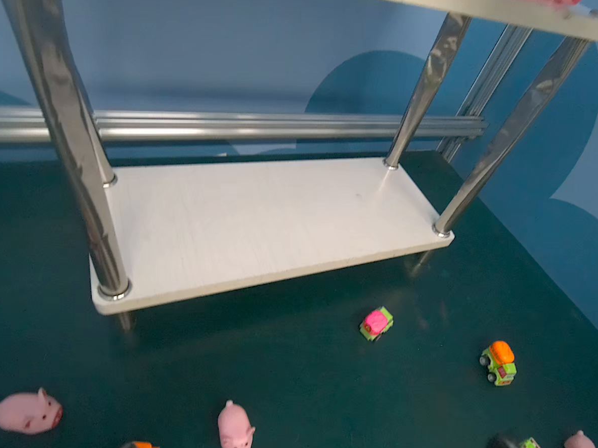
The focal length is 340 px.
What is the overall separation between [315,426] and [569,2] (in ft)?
1.464

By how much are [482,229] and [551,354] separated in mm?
250

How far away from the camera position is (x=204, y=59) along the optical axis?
1.730 ft

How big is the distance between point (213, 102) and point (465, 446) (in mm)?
580

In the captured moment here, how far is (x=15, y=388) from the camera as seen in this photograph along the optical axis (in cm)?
31.8

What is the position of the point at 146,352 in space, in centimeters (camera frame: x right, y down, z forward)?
(-16.8, 13.3, 36.7)

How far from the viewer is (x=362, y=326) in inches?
17.33

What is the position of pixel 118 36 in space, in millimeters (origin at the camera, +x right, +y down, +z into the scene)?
(-232, -222, 473)

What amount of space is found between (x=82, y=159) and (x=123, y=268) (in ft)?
0.394

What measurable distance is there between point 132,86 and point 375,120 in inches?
16.25

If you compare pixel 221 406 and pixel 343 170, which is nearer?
pixel 221 406

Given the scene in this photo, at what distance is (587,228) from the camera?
2.008ft

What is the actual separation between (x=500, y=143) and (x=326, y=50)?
0.312 metres

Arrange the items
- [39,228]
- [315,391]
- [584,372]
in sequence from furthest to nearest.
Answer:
[584,372] → [39,228] → [315,391]

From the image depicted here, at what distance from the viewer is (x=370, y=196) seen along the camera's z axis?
54.5 centimetres

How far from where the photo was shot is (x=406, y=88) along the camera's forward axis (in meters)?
0.698

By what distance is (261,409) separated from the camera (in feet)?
1.161

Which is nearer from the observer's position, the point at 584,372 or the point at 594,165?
the point at 584,372

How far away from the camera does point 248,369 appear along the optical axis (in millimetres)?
380

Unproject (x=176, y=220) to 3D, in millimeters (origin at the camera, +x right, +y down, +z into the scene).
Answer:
(-147, 0, 417)

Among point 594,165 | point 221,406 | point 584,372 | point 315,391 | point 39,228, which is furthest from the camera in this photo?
point 594,165

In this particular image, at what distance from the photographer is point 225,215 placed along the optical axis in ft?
1.449

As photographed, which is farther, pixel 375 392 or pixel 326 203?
pixel 326 203
